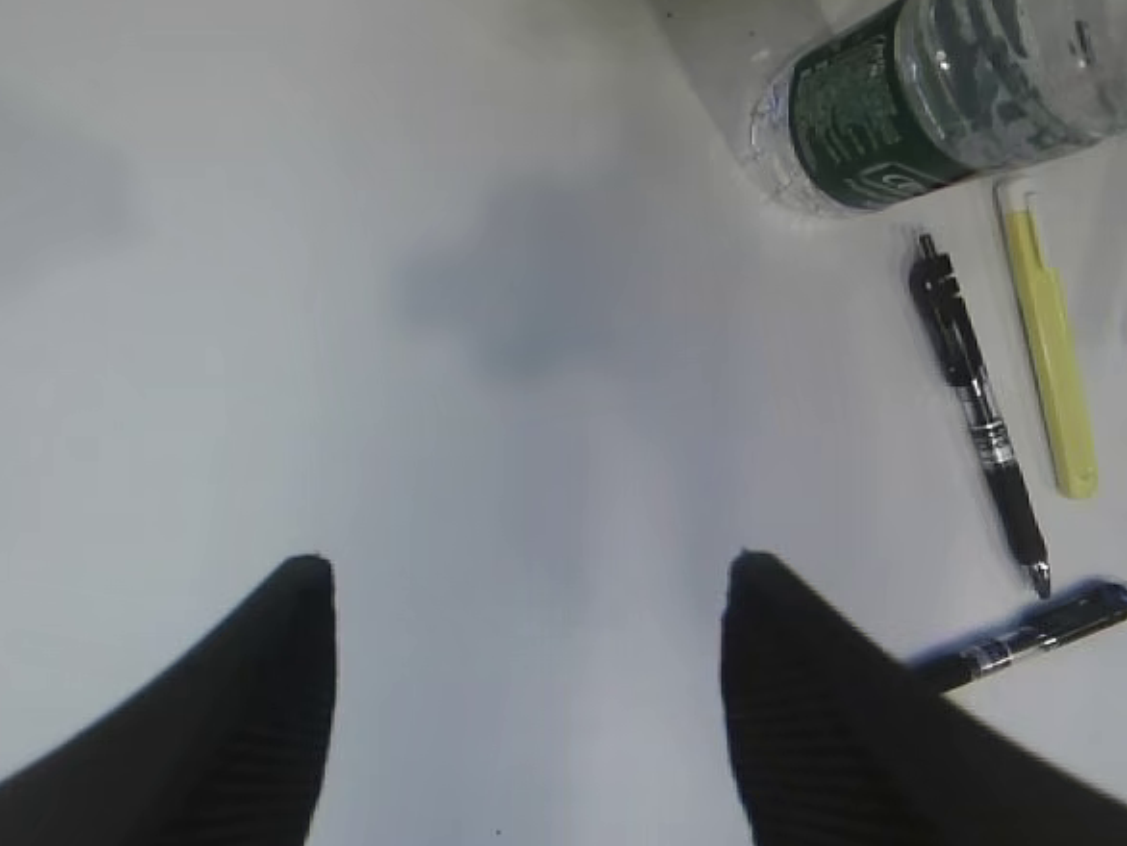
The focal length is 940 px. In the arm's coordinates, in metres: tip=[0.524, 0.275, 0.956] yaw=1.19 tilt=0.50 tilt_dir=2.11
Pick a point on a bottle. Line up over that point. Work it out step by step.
Bottle: at (995, 68)
Where the gripper would land: (342, 489)
Gap right in the picture: about 0.143 m
Gap up in the picture: about 0.110 m
Picture right, in the arm's axes = (cos(yaw), sin(yaw)) = (cos(1.19), sin(1.19)) = (0.372, 0.928)
Picture up, in the arm's axes = (-sin(yaw), cos(yaw)) = (-0.928, 0.372)
Move = gap right * picture right + gap up * picture up = 0.143 * (0.372, 0.928) + 0.110 * (-0.928, 0.372) = (-0.049, 0.174) m
New position = tip + move = (0.524, 0.275) + (-0.049, 0.174) = (0.475, 0.449) m
Distance to move = sqrt((-0.049)^2 + 0.174^2) = 0.181 m
Lined up already (within 0.02 m)? 0.181 >= 0.02, so no
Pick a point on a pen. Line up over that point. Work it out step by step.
Pen: at (933, 285)
Where the gripper would land: (342, 489)
Gap right in the picture: about 0.213 m
Gap up in the picture: about 0.071 m
Picture right, in the arm's axes = (cos(yaw), sin(yaw)) = (cos(1.19), sin(1.19)) = (0.372, 0.928)
Picture up, in the arm's axes = (-sin(yaw), cos(yaw)) = (-0.928, 0.372)
Move = gap right * picture right + gap up * picture up = 0.213 * (0.372, 0.928) + 0.071 * (-0.928, 0.372) = (0.013, 0.224) m
New position = tip + move = (0.524, 0.275) + (0.013, 0.224) = (0.537, 0.499) m
Distance to move = sqrt(0.013^2 + 0.224^2) = 0.224 m
Lined up already (within 0.02 m)? 0.224 >= 0.02, so no
